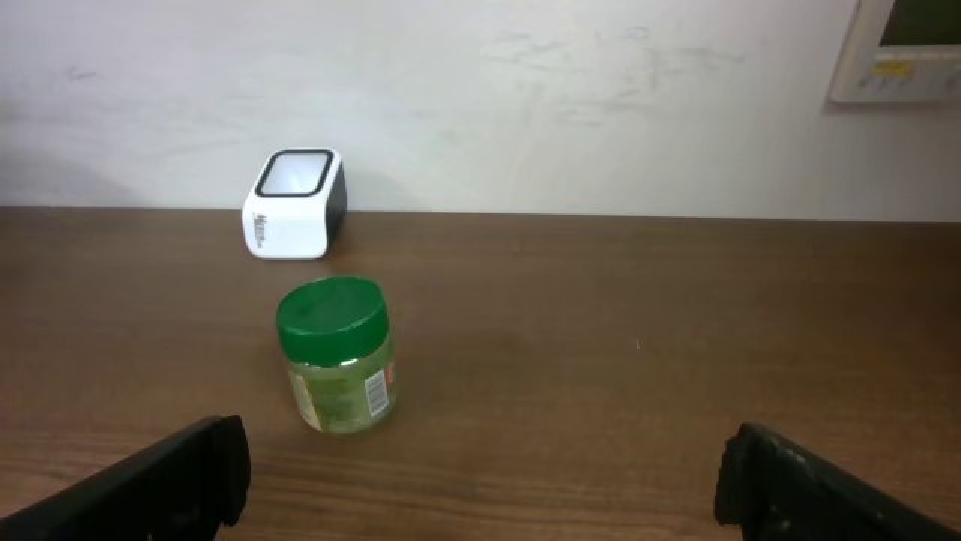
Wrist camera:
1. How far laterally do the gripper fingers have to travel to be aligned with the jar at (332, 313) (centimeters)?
Left by 8.7 cm.
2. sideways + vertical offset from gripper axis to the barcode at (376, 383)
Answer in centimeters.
Left by 6.3 cm, down by 12.0 cm.
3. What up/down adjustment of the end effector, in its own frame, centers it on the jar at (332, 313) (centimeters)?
Down by 7.3 cm.
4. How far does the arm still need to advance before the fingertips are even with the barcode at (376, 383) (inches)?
6.9 in.
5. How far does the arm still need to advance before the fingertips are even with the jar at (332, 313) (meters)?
0.180 m.
